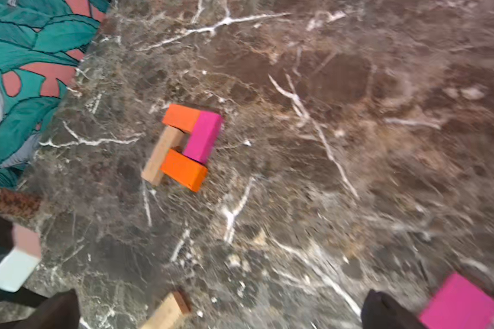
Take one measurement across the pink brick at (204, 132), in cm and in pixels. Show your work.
Physical span ≈ 5.9 cm
Endpoints: (193, 159), (213, 113)
Span in the image = √((213 - 193)² + (159 - 113)²) = 50 px
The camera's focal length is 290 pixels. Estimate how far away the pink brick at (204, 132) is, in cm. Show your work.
Depth = focal length × physical span / span in the image = 290 × 5.9 / 50 = 34.2 cm
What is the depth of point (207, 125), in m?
0.363
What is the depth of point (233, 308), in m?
0.281
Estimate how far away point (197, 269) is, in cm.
31.5
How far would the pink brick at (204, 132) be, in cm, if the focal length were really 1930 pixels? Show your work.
Depth = focal length × physical span / span in the image = 1930 × 5.9 / 50 = 227.7 cm
